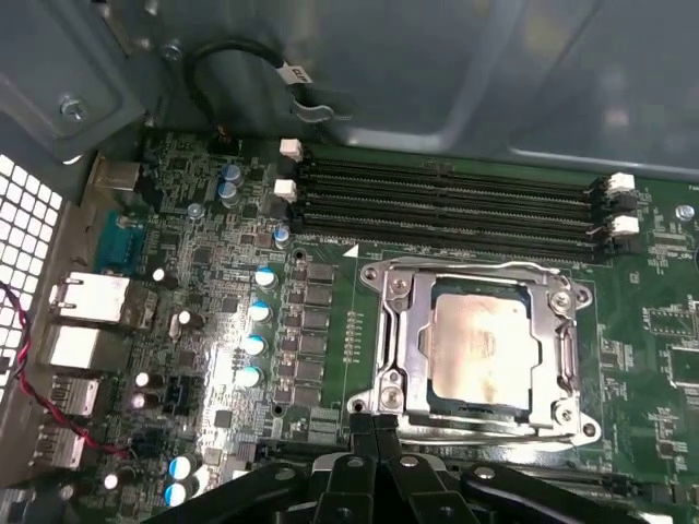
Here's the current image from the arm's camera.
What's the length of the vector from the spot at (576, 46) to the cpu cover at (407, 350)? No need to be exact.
About 124 mm
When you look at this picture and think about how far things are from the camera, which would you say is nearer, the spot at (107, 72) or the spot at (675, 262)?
The spot at (107, 72)
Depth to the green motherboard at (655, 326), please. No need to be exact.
About 188 mm
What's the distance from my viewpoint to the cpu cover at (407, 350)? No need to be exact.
About 176 mm
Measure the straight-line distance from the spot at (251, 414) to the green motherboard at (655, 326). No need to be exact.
About 177 mm
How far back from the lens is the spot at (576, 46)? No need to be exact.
About 142 mm
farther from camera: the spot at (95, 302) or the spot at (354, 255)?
The spot at (354, 255)
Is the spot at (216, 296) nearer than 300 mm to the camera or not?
Yes
